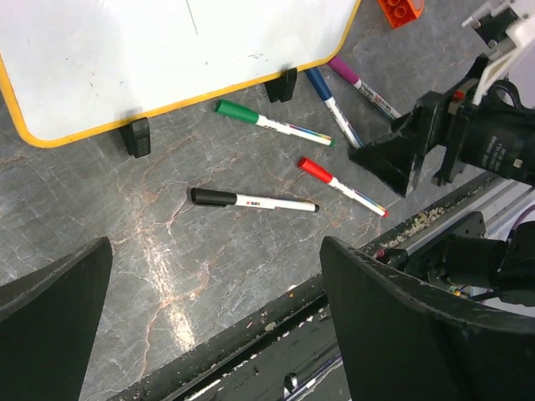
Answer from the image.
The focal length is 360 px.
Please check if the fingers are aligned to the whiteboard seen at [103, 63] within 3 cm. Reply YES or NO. NO.
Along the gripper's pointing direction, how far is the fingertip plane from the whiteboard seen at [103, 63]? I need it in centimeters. Roughly 12.4 cm.
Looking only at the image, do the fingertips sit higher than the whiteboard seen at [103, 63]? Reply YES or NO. NO.
